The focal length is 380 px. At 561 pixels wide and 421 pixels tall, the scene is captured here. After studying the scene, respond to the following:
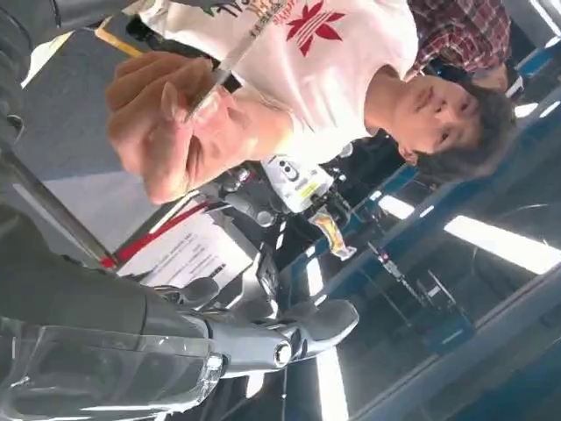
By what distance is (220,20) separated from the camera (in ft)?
2.629

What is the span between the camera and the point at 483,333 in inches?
89.98

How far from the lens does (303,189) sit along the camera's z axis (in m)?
2.045

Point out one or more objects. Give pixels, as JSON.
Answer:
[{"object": "card", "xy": [232, 57]}]

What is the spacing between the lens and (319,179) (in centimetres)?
205.3

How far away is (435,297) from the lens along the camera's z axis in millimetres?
2117

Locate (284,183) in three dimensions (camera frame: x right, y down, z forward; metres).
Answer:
(0.019, -0.144, 2.046)

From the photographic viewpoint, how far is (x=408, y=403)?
2.374m

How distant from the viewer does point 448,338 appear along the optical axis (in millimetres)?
2038

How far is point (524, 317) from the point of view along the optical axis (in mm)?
2265

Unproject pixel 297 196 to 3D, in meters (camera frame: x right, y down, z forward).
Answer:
(0.090, -0.073, 2.057)
